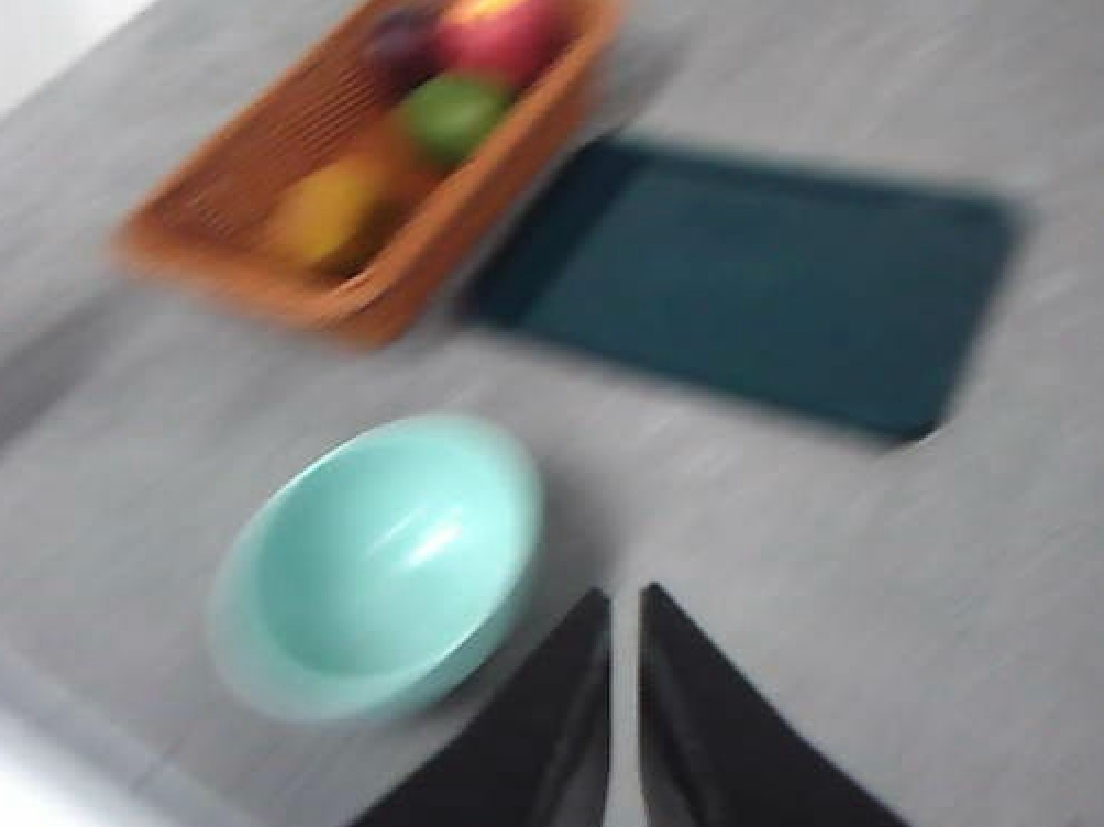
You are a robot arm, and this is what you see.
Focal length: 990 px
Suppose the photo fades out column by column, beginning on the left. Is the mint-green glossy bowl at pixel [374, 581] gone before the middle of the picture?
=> yes
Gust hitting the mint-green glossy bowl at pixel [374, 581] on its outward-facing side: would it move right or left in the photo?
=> right
